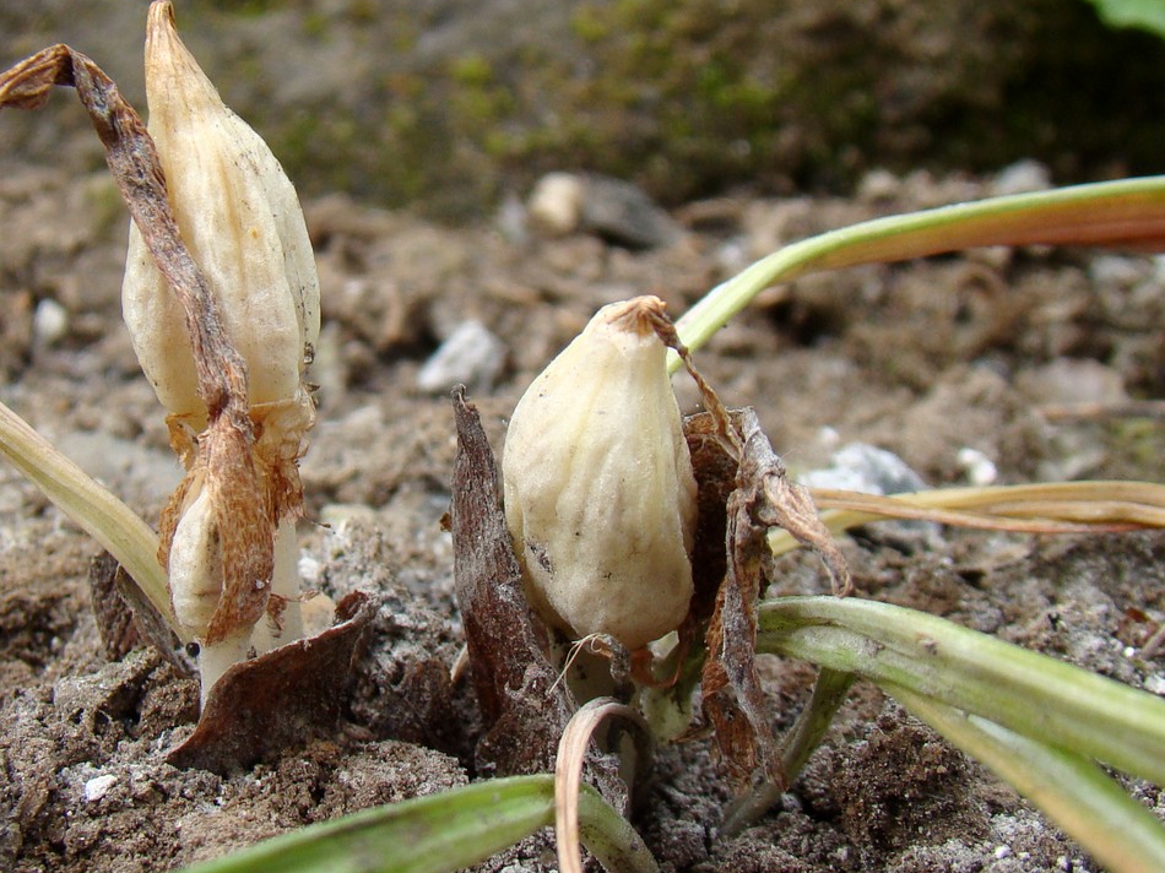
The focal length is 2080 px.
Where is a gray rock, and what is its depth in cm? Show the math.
Location: (600, 211)
Edges: (531, 196), (681, 228)
Span in the image = √((681 - 531)² + (228 - 196)²) = 153 px
Actual span ≈ 1.2 cm
Depth = focal length × actual span / span in the image = 2080 × 1.2 / 153 = 16.3 cm
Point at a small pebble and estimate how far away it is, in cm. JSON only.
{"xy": [866, 471], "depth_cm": 13.0}
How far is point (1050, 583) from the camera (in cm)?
11.7
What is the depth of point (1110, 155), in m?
0.166
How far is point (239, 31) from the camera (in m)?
0.165
